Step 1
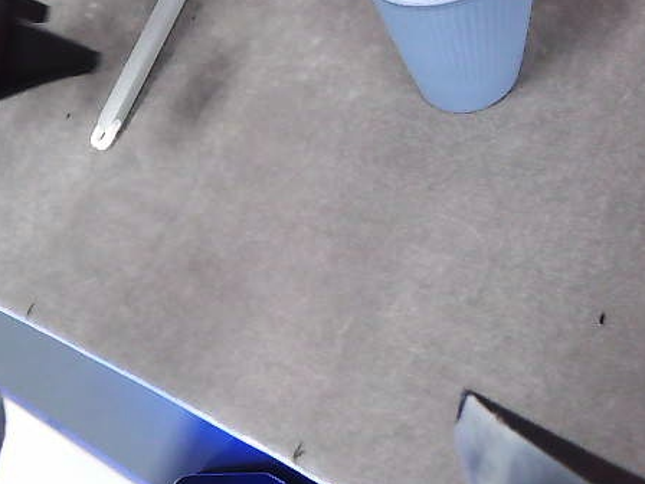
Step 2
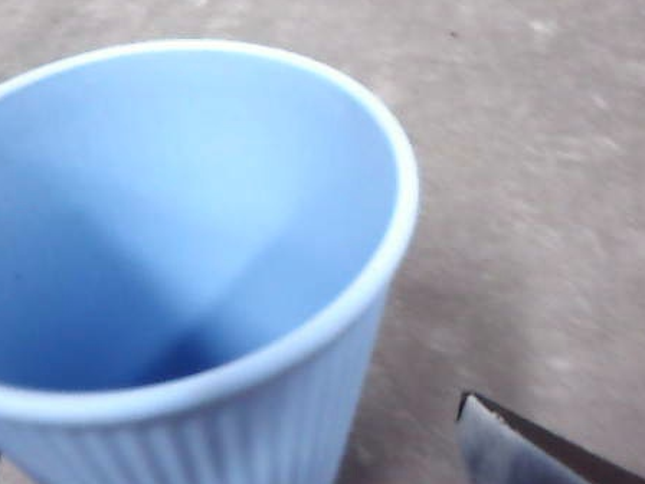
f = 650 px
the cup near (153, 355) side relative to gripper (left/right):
left
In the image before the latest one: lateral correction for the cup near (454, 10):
right by 9.5 cm
